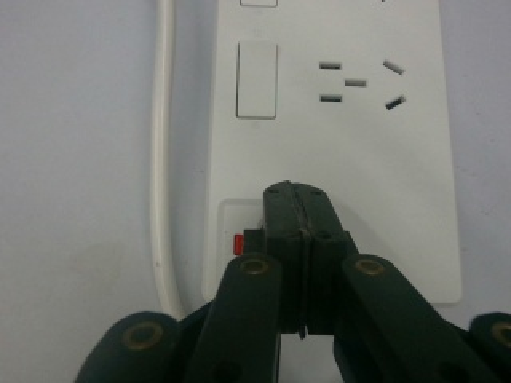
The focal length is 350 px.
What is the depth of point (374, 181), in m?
0.117
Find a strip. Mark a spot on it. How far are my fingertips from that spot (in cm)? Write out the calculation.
Where the fingertips would meet: pixel (288, 211), depth ≈ 11.2 cm
Strip: pixel (355, 134), depth ≈ 12.0 cm
Ahead = object depth - fingertip depth = 12.0 - 11.2 = 0.8 cm
Right of the fingertips ≈ 2.4 cm
Down from the fingertips ≈ -2.6 cm
Total distance = √(ahead² + right² + down²) = √(0.8² + 2.4² + (-2.6)²) = 3.6 cm
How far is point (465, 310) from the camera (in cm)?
13.6
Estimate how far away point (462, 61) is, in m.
0.157
